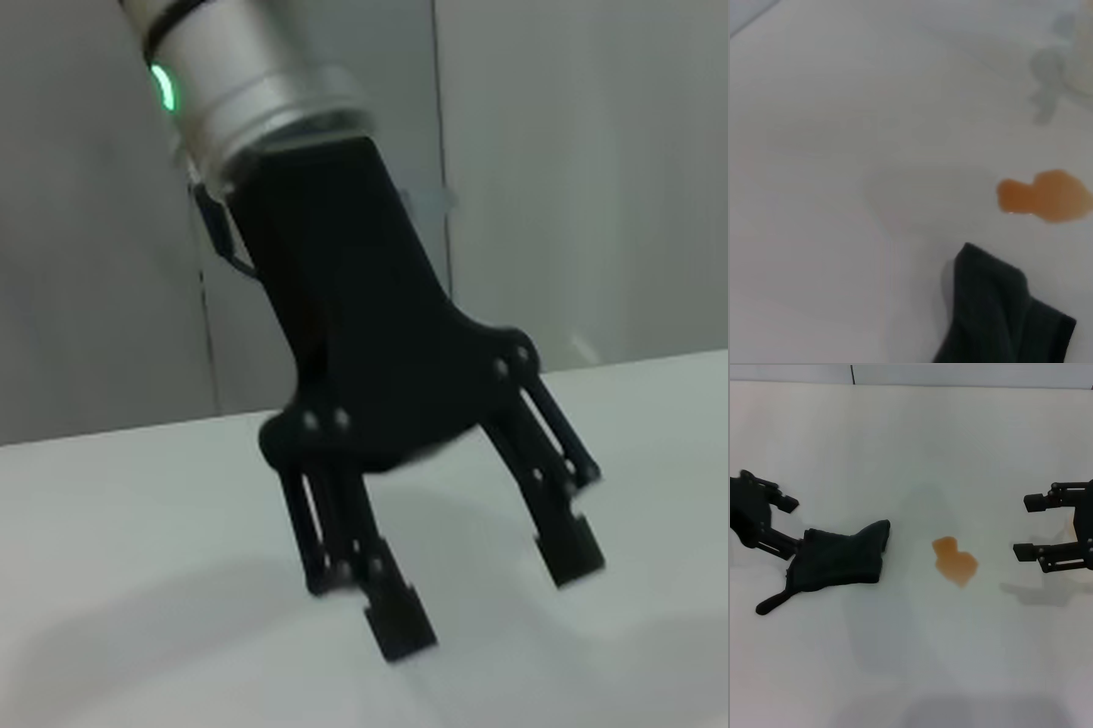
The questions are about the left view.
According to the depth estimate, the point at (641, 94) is 1.4 m from the camera.
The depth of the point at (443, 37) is 2.0 m.
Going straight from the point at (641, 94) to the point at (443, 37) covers 0.6 m.
